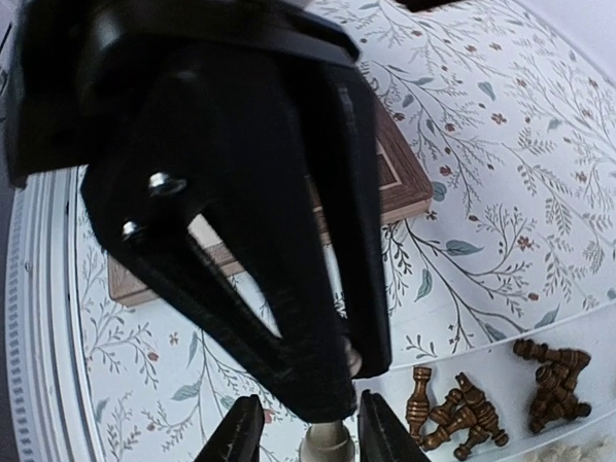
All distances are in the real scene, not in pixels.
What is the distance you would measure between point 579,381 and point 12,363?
1.780 feet

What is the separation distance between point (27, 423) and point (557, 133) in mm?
637

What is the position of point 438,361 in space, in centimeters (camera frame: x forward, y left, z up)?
(23.3, -9.5, -9.5)

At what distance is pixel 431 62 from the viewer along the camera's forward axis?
1.207ft

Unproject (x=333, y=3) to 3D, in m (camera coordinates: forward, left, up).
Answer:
(0.455, -0.039, 0.344)

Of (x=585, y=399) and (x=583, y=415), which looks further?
(x=585, y=399)

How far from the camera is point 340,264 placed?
79 millimetres

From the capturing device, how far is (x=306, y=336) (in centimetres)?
6.7

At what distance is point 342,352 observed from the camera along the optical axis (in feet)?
0.233

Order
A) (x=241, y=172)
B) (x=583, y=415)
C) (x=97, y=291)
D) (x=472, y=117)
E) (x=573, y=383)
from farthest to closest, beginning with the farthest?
(x=472, y=117), (x=97, y=291), (x=573, y=383), (x=583, y=415), (x=241, y=172)

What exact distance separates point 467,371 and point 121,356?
284 mm

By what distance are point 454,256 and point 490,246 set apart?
0.113 feet

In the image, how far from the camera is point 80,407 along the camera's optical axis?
0.247 meters

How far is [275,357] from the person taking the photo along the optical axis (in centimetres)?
7.8

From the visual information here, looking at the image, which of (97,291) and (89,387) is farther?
(97,291)

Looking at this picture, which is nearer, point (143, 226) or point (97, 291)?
point (143, 226)

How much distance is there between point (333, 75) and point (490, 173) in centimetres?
27.5

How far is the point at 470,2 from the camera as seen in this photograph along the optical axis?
1.396 ft

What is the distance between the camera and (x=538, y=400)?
0.645 feet

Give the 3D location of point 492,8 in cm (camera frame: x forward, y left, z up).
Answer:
(41.5, -28.7, 34.3)

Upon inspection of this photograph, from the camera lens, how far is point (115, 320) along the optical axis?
282 millimetres

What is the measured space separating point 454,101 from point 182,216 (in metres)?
0.344

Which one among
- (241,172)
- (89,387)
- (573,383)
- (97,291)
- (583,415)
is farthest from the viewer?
(97,291)
